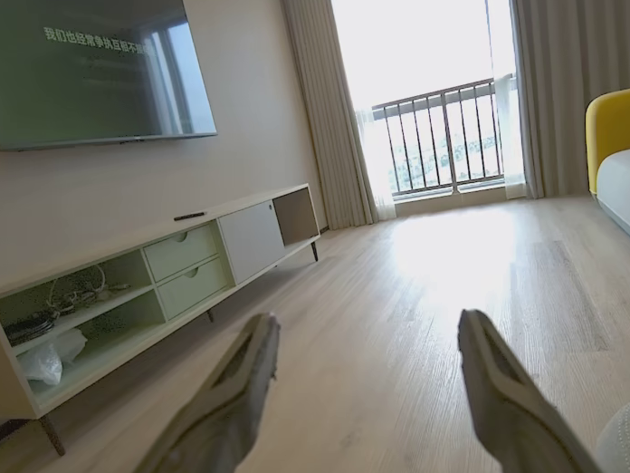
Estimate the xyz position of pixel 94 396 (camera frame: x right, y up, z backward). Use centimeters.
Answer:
(-76.8, -56.5, -163.9)

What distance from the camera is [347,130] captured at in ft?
11.725

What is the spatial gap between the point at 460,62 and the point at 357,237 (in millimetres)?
1559

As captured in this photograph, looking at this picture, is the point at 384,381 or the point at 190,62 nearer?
the point at 384,381

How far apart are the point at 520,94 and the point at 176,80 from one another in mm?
2292

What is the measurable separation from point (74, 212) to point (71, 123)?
1.057ft

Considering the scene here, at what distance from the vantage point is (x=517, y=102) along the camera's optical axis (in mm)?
3150

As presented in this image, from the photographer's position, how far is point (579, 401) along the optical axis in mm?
939

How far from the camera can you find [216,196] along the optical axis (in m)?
2.529

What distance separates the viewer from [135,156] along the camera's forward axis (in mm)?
2072

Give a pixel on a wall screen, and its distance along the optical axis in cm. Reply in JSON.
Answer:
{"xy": [74, 45], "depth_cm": 178.3}

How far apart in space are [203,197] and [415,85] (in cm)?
200.8

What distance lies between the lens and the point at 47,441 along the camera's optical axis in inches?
55.08

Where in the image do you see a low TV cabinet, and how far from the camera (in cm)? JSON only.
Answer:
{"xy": [147, 280], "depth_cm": 161.2}

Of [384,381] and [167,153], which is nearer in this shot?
[384,381]

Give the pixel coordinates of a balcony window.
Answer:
[433, 62]

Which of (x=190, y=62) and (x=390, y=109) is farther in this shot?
(x=390, y=109)

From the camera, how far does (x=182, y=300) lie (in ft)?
5.686

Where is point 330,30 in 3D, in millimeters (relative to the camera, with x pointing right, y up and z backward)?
(131, 1559, -3459)

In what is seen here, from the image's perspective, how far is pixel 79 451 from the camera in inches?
51.08
